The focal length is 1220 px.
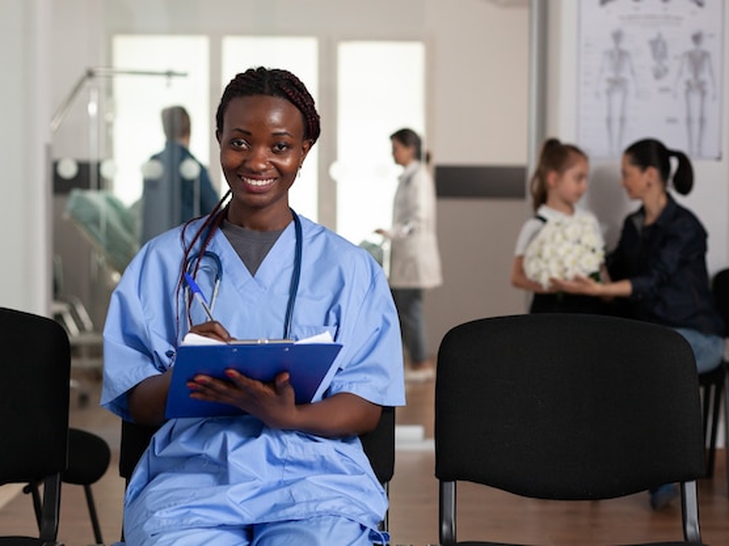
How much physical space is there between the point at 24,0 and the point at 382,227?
169cm

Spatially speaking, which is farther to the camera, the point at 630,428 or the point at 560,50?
the point at 560,50

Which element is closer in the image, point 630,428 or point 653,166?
point 630,428

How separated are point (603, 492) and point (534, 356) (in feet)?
0.90

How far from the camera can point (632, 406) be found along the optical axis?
2.20 meters

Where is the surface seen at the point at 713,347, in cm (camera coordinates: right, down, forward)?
(126, 27, 440)

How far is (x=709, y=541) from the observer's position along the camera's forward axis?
3650mm

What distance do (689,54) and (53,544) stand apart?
371 centimetres

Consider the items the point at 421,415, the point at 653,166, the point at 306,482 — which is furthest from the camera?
the point at 421,415

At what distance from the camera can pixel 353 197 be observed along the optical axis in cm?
517

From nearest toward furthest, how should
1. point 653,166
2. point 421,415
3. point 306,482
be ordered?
point 306,482 < point 653,166 < point 421,415

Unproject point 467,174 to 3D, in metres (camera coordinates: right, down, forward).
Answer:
(0.65, -0.62, 7.73)

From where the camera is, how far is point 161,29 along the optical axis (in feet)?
16.8

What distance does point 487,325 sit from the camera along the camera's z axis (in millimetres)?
2228

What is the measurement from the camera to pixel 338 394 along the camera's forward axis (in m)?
1.99

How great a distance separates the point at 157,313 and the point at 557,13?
134 inches

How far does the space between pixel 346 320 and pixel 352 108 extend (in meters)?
3.24

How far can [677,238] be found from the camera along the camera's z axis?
4.37m

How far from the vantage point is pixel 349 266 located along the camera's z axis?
206 cm

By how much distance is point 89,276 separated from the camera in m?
5.26

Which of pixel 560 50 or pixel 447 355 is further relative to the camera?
pixel 560 50

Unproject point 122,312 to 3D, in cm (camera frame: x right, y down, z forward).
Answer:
(-40, 6, 202)

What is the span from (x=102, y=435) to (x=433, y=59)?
11.8 feet
